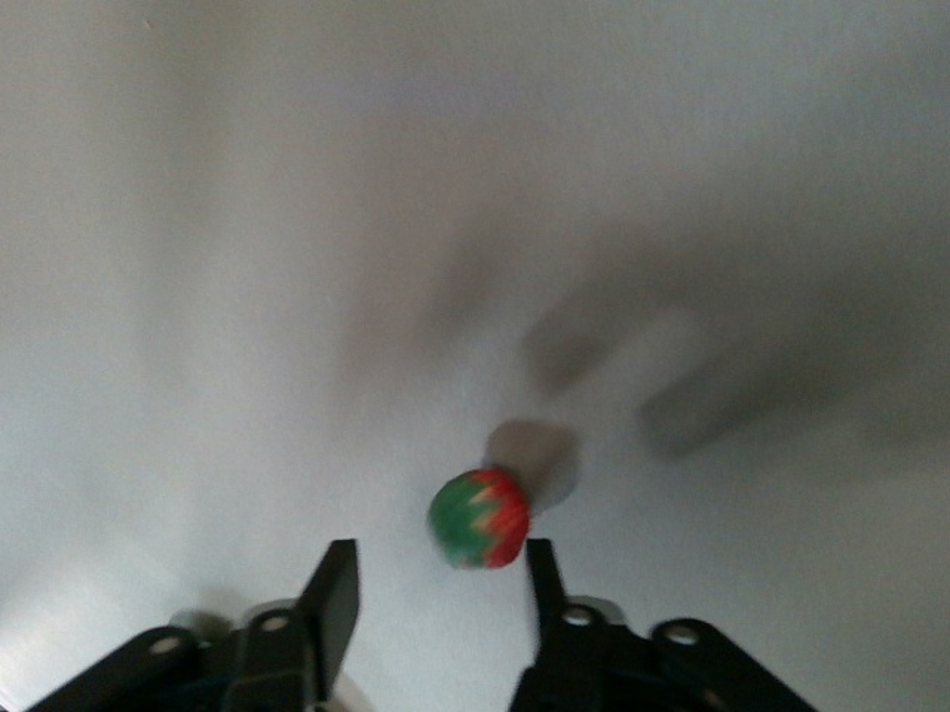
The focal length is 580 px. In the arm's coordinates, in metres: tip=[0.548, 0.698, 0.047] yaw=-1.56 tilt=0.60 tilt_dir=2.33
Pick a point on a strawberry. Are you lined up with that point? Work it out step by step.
Strawberry: at (478, 519)
Going straight down, the gripper lands at: (467, 528)
Offset right in the picture ≈ 0.003 m
Offset up in the picture ≈ 0.002 m
Picture right, in the arm's axes = (cos(yaw), sin(yaw)) = (cos(-1.56), sin(-1.56)) = (0.011, -1.000)
Picture up, in the arm's axes = (-sin(yaw), cos(yaw)) = (1.000, 0.011)
Move = offset right × picture right + offset up × picture up = 0.003 × (0.011, -1.000) + 0.002 × (1.000, 0.011) = (0.002, -0.003) m
Goal = tip + move = (0.548, 0.698) + (0.002, -0.003) = (0.550, 0.695) m
Length of the move = √(0.002² + (-0.003)²) = 0.004 m
Lined up (within 0.02 m)? 0.004 < 0.02, so yes
